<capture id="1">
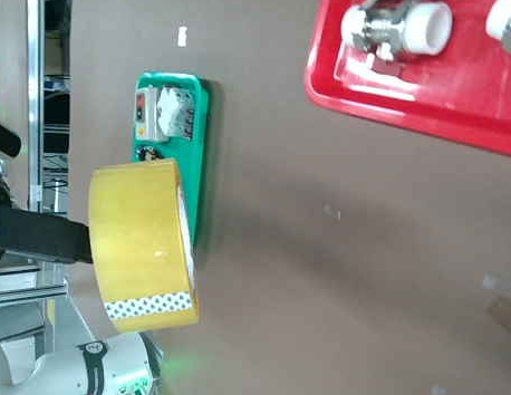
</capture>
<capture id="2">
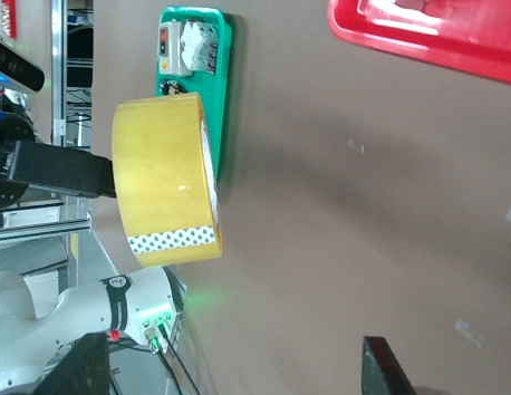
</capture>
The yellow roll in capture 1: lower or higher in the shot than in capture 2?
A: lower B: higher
A
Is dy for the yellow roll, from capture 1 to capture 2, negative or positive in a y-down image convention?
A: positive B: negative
B
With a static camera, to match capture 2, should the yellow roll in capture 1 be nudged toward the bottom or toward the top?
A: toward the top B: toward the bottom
A
